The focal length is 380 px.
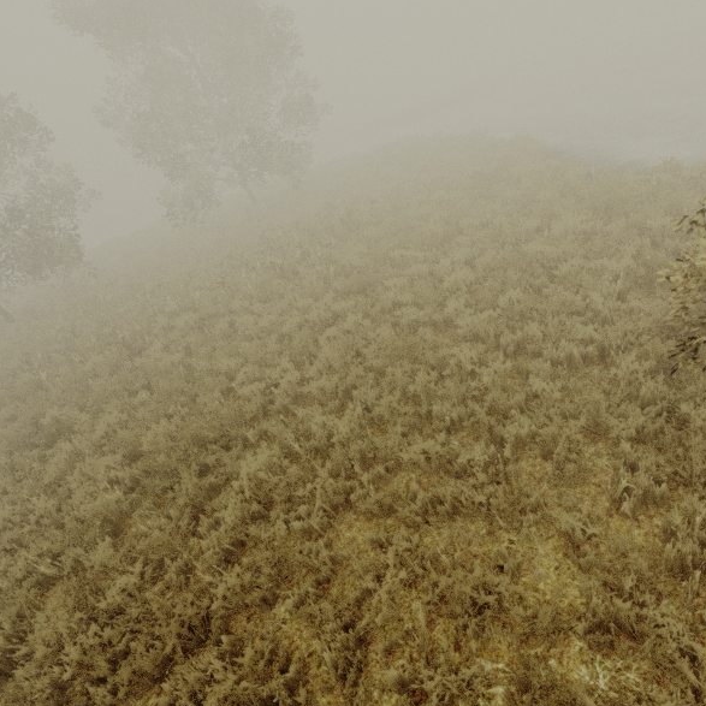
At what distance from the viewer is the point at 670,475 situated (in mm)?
3975

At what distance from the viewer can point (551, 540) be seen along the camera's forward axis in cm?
387

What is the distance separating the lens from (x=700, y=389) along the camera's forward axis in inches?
159

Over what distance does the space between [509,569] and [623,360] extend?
10.1 feet

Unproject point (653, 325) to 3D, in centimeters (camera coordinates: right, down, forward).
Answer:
(406, -38, 507)

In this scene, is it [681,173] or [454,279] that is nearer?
[454,279]

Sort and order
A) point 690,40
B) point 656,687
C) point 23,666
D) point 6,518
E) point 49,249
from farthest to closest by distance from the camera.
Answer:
point 690,40, point 49,249, point 6,518, point 23,666, point 656,687

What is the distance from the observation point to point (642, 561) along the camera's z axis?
310 cm

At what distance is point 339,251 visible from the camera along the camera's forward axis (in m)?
12.3

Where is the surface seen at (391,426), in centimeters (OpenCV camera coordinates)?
(59, 111, 586)

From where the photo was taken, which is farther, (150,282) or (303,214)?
(303,214)

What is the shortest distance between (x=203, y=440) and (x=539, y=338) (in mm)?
5775

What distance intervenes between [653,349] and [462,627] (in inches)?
156

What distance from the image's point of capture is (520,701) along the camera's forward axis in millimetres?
3035

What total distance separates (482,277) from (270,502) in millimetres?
6199

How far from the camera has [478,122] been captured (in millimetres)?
29081

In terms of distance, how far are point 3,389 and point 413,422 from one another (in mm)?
13662

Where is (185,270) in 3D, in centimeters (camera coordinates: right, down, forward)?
(-749, -374, 1739)

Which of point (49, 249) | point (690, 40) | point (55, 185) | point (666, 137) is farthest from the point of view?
point (690, 40)

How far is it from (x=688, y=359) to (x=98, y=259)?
30.9 meters

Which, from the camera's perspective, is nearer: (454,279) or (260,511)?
(260,511)

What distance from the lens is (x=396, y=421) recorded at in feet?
18.8

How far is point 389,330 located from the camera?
694 cm
